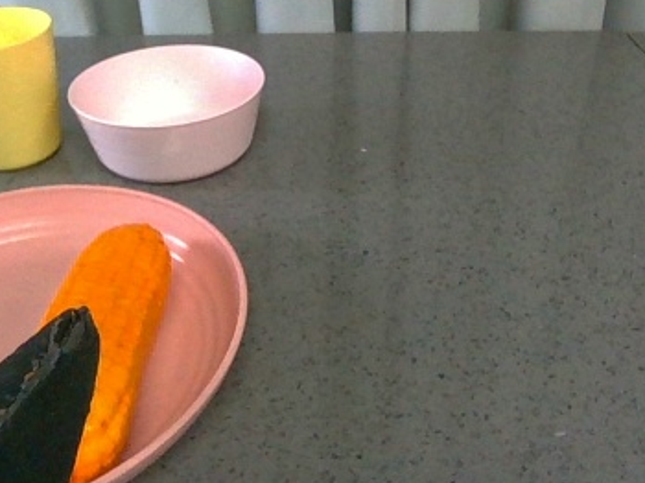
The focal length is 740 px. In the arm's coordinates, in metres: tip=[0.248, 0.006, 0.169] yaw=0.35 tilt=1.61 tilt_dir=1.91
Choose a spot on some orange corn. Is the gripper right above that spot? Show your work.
Orange corn: pixel (120, 277)
Going straight down, the gripper lands: below the image
Gap right in the image ≈ -0.091 m
Gap up in the image ≈ 0.167 m
Image right, in the arm's axes = (cos(yaw), sin(yaw)) = (cos(0.35), sin(0.35)) = (0.939, 0.343)
Image up, in the arm's axes = (-sin(yaw), cos(yaw)) = (-0.343, 0.939)
Move = gap right · image right + gap up · image up = -0.091 · (0.939, 0.343) + 0.167 · (-0.343, 0.939) = (-0.143, 0.126) m
Goal = tip + move = (0.248, 0.006) + (-0.143, 0.126) = (0.105, 0.132) m
Length of the move = √((-0.143)² + 0.126²) = 0.191 m
Lined up (within 0.02 m)? 0.191 ≥ 0.02, so no
